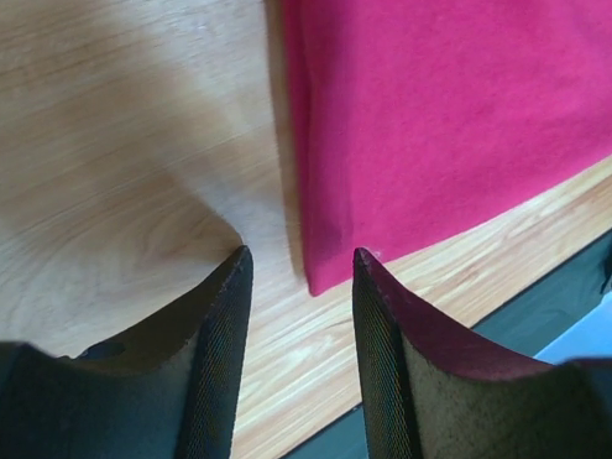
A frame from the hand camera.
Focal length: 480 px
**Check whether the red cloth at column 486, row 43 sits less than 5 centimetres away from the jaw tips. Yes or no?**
no

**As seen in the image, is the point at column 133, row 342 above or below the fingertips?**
below

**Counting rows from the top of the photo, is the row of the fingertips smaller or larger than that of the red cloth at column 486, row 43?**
larger

